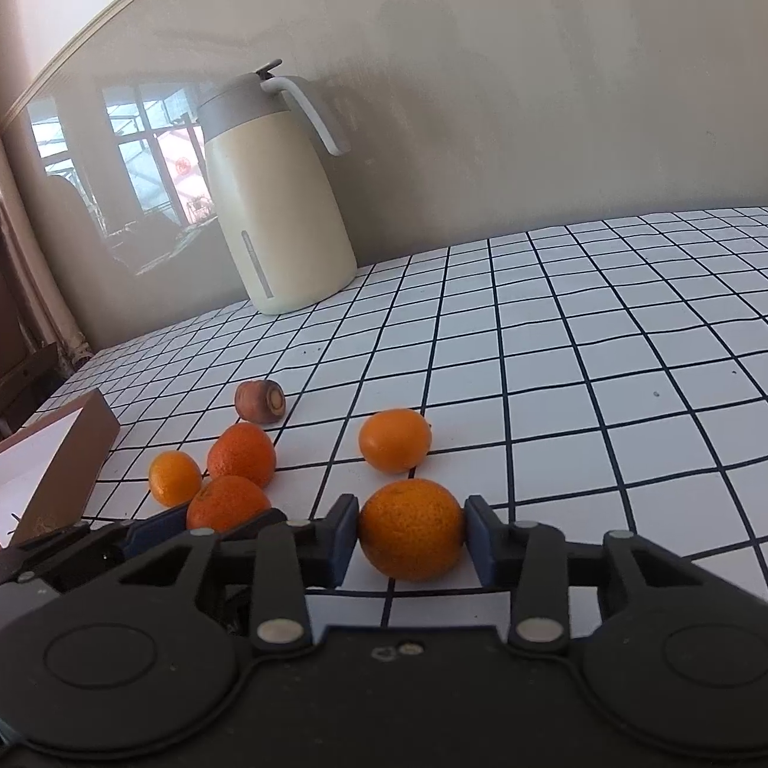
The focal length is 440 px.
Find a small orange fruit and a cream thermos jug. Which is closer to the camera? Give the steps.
Small orange fruit: at (410, 529), depth ≈ 12.3 cm
Cream thermos jug: at (276, 206), depth ≈ 40.1 cm
Depths: 12.3 < 40.1
Answer: small orange fruit
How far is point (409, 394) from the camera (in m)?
0.267
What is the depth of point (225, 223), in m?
0.422
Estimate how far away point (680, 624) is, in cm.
5.2
